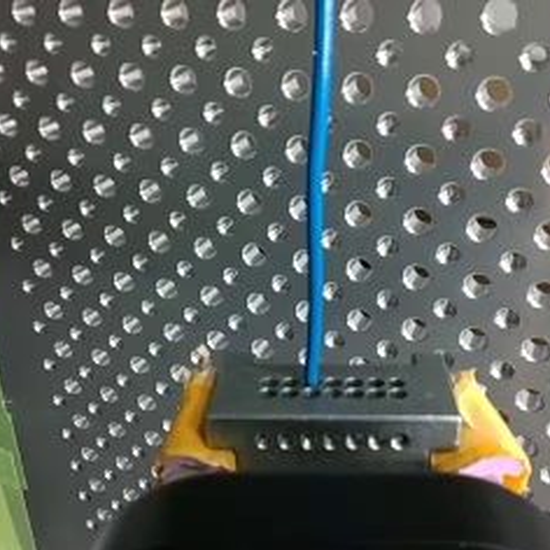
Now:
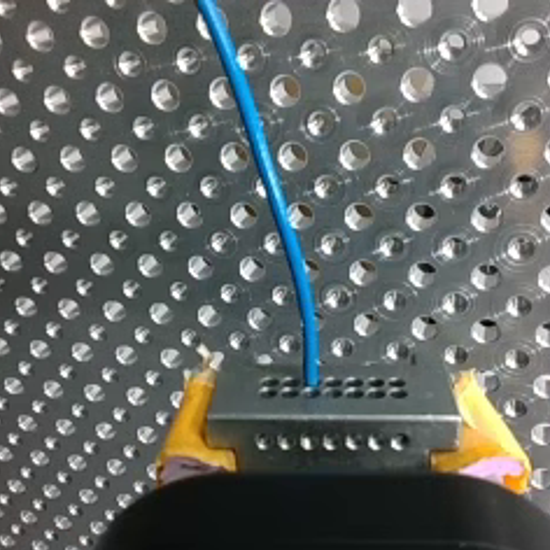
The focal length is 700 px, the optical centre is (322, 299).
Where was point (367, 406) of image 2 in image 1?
moved
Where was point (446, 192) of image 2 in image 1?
out of view
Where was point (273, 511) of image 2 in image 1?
on the gripper
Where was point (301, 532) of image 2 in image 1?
on the gripper
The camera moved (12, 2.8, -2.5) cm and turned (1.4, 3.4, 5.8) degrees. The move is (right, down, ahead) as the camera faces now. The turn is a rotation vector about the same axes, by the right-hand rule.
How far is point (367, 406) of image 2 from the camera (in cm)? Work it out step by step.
Match in image 1: it moved, so can't triangulate
Estimated depth ≈ 12.4 cm
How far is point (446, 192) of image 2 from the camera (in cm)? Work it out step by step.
Match in image 1: out of view, so can't triangulate
Estimated depth ≈ 21.4 cm
